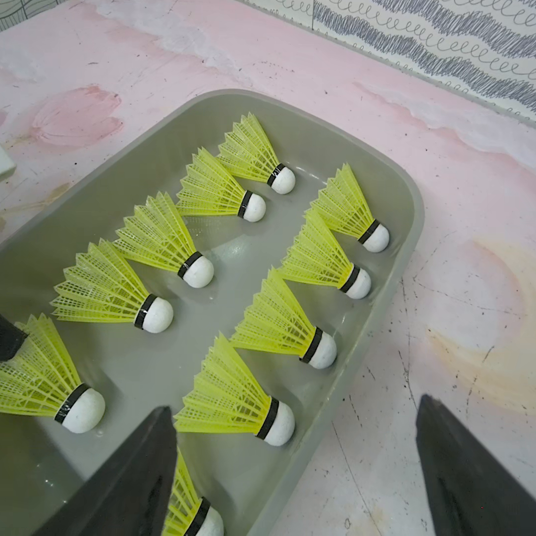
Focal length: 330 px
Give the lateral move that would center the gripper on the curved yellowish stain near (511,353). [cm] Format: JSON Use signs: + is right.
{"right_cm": 18.0}
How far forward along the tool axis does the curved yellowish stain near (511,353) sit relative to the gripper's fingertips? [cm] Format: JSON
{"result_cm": 14.4}
